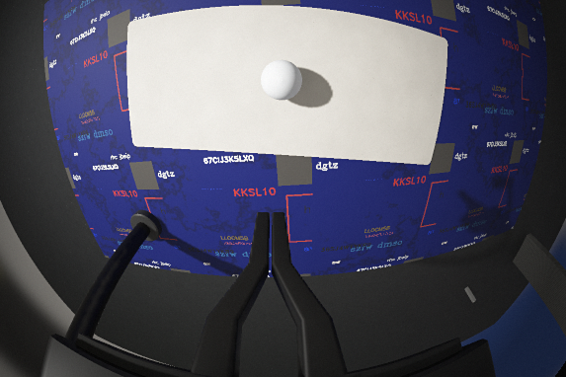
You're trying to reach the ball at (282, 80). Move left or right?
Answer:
right
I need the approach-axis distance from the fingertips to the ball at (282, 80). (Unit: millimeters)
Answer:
260
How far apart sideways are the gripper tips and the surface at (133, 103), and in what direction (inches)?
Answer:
11.5 to the left
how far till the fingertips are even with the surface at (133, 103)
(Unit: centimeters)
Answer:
33.4
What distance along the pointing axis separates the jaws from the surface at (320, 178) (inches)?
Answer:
10.7
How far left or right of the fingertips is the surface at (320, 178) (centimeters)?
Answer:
10.1 to the right
